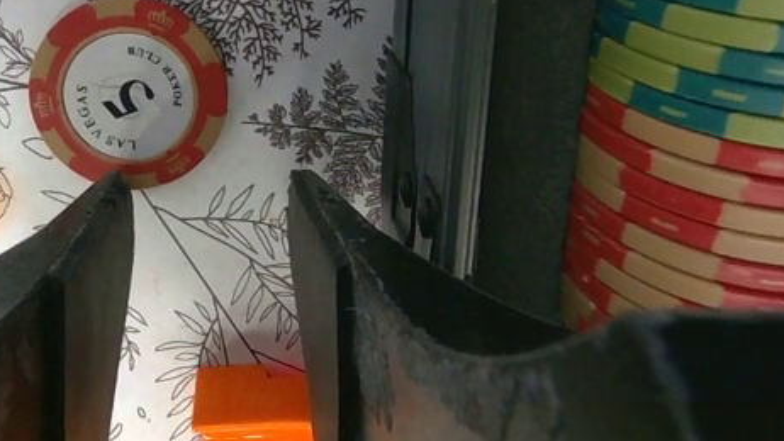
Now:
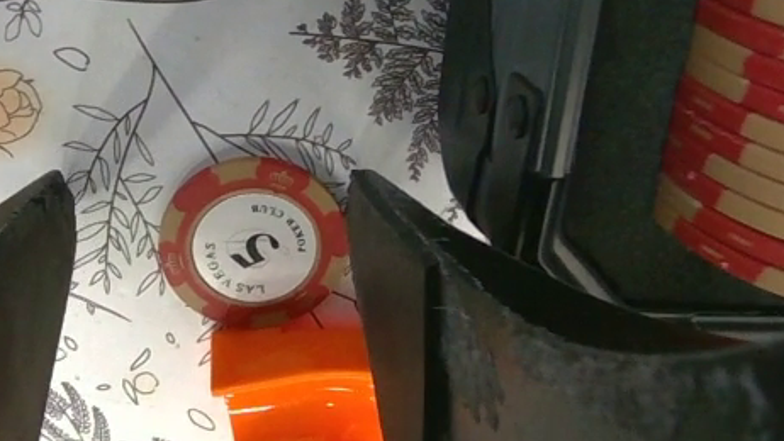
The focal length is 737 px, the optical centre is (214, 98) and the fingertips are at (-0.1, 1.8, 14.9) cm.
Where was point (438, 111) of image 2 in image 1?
[383, 195]
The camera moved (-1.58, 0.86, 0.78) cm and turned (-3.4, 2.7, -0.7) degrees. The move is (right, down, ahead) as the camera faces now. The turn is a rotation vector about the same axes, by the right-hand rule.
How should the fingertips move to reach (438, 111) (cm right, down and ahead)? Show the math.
Same point in image 1: (383, 195)
Lens distortion: small
Without the rotation = (383, 195) rotated by (3.4, -2.7, 0.7) degrees = (345, 152)
Parallax in x = 345 - 438 = -93 px
Pixels from centre = 345 - 214 = 131 px
Depth = (focal length * move right - pixels from centre * move ahead) / parallax = (737 * (-1.58) - 131 * 0.78) / (-93) = (-1164.46 - 102.18) / (-93) = -1266.64 / (-93) = 13.6 cm
Right of the camera = (x - centre x) * depth / focal length = (438 - 214) * 13.6 / 737 = 4.1 cm
Down from the camera = (y - centre y) * depth / focal length = (111 - 98) * 13.6 / 737 = 0.2 cm
Offset = (right, down, depth) - fingertips = (4.1, 0.2, 13.6) - (-0.1, 1.8, 14.9) = (4.2, -1.6, -1.3) cm
Would the fingertips close on that exact spot? no
